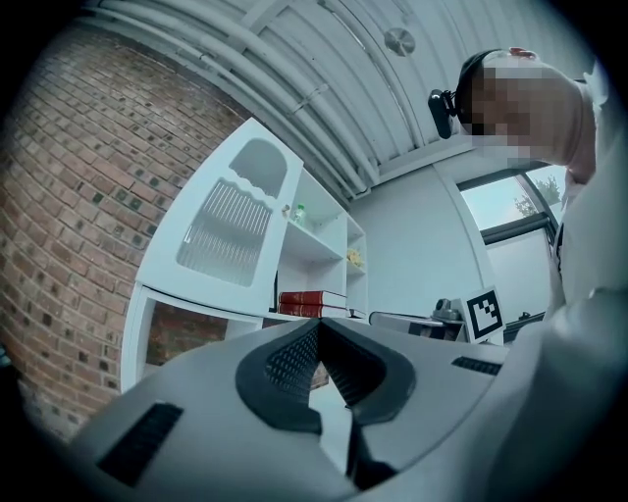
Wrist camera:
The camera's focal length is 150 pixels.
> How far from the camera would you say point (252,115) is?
That's 88 cm.
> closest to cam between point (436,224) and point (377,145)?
Point (436,224).
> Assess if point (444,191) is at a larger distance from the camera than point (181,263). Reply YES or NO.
YES
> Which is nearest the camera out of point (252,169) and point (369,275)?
The closer one is point (252,169).
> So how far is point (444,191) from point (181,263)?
I get 174 cm.
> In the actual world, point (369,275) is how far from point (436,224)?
72 cm or so.
